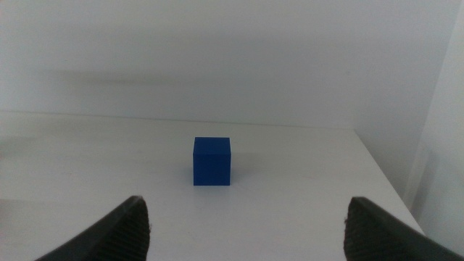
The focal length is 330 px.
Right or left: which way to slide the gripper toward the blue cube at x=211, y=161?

left

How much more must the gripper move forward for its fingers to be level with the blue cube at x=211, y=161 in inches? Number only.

11.6

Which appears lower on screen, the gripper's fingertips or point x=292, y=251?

point x=292, y=251

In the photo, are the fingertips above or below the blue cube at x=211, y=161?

below

